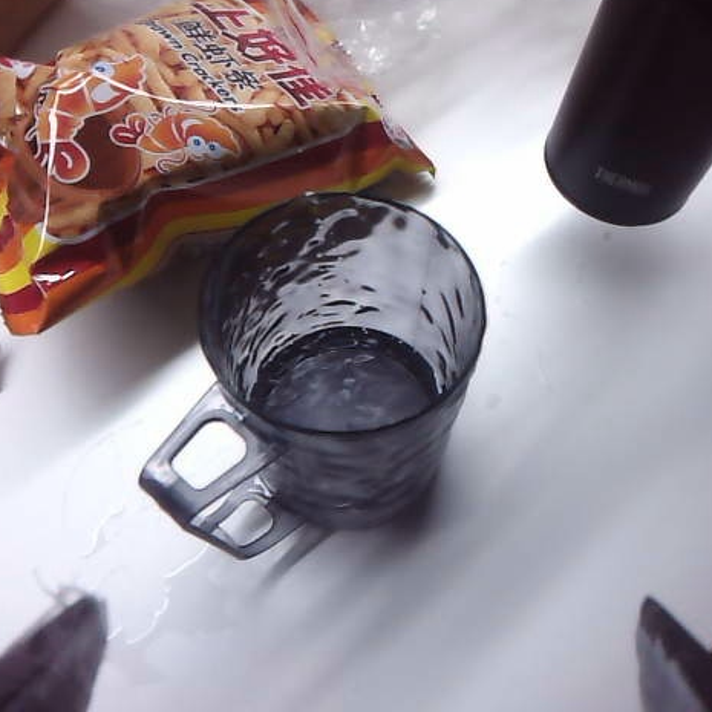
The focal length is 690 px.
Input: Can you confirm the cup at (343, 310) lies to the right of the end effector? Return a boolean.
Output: False
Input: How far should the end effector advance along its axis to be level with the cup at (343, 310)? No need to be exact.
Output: Approximately 16cm.
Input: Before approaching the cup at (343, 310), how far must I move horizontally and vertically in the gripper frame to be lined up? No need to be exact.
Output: Left 2cm, down 3cm.
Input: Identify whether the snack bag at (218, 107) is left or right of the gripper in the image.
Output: Left.
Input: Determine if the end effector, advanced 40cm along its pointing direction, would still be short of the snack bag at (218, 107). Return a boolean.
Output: False
